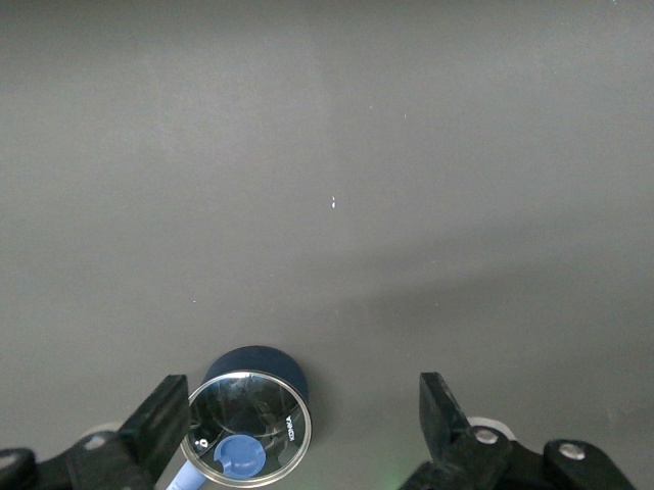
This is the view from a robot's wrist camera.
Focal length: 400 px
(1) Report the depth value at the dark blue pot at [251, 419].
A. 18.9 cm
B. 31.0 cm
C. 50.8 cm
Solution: C
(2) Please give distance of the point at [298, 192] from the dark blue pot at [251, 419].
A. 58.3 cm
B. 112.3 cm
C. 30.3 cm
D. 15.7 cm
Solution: C
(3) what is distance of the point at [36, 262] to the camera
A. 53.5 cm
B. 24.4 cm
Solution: A
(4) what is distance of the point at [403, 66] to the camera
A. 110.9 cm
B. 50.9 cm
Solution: B
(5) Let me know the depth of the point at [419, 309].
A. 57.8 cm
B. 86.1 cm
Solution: A
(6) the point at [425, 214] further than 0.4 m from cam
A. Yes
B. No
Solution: A
